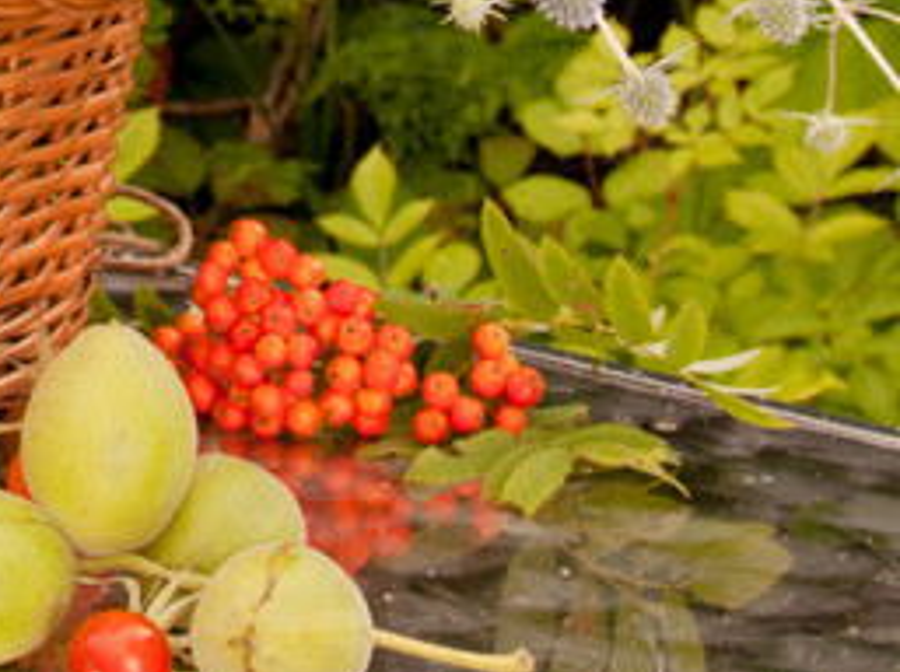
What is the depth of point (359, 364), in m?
2.031
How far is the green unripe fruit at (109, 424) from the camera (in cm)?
188.6
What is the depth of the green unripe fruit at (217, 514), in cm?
189.9
